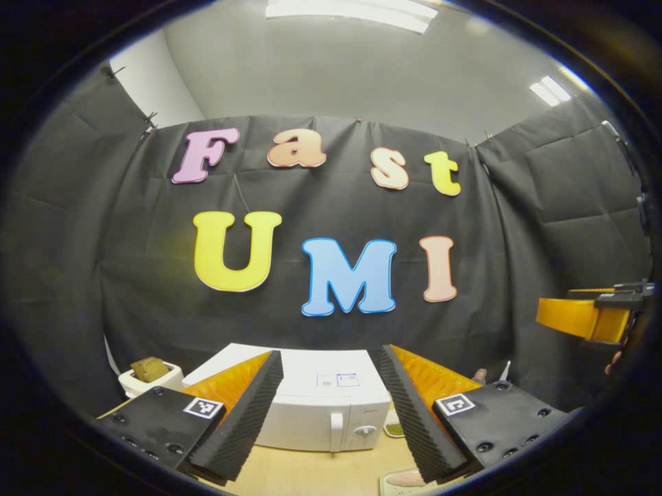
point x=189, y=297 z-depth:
0.679 m
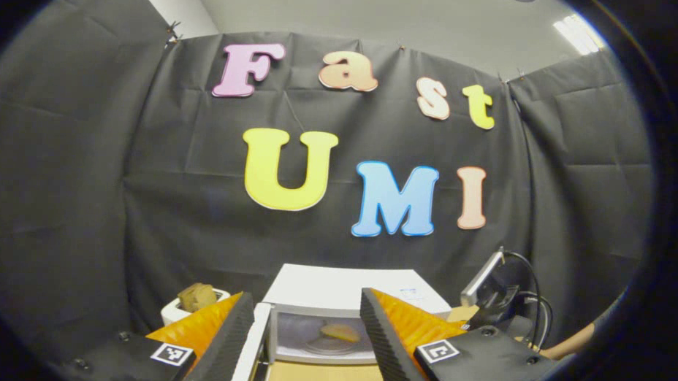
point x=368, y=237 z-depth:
0.866 m
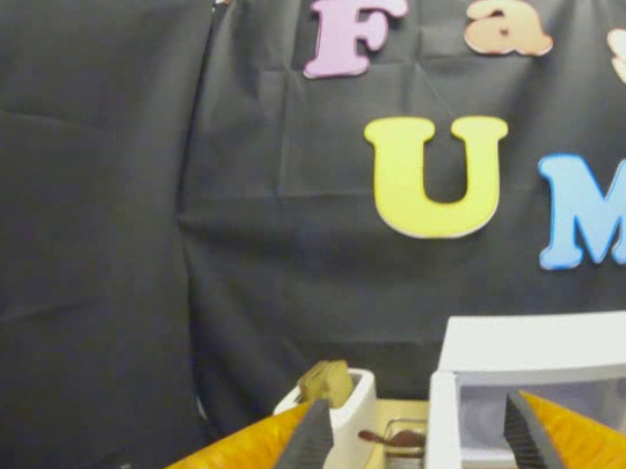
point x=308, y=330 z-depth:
0.935 m
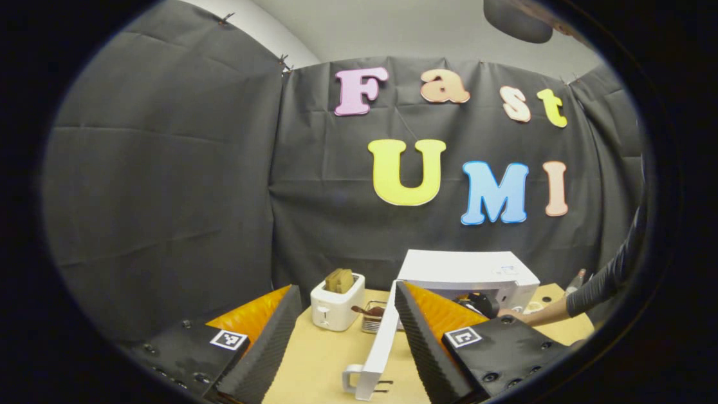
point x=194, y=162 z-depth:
0.572 m
